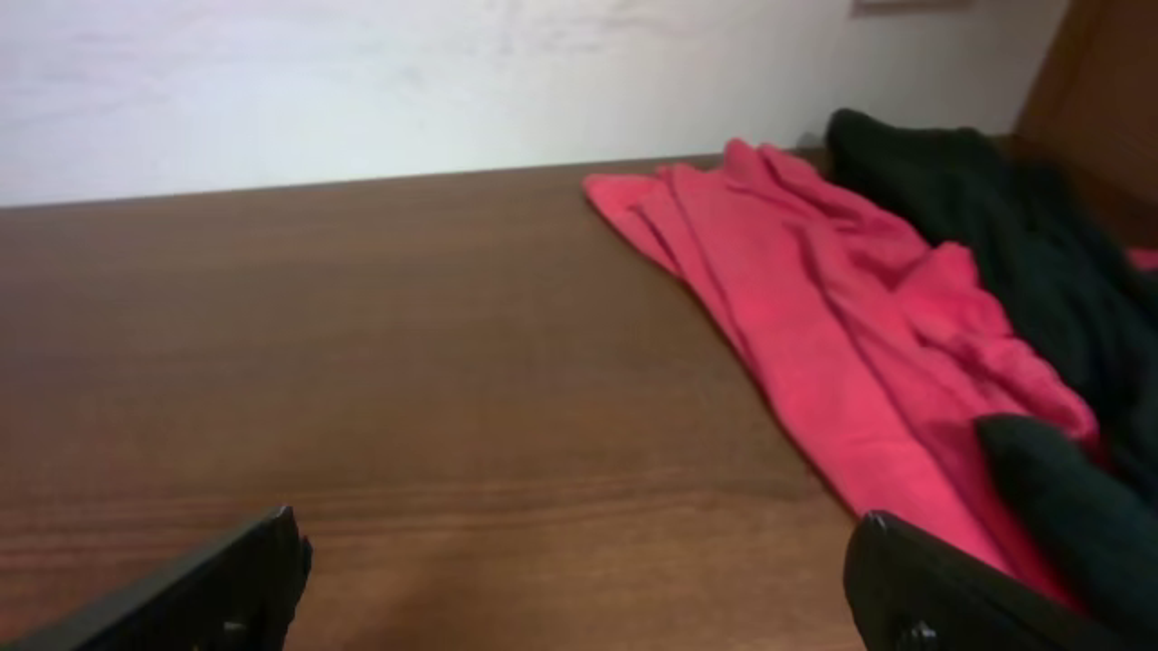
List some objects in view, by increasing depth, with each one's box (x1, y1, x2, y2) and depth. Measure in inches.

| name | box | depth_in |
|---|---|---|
| red cloth | [584, 141, 1096, 602] | 13.4 |
| dark green cloth | [827, 110, 1158, 642] | 13.8 |

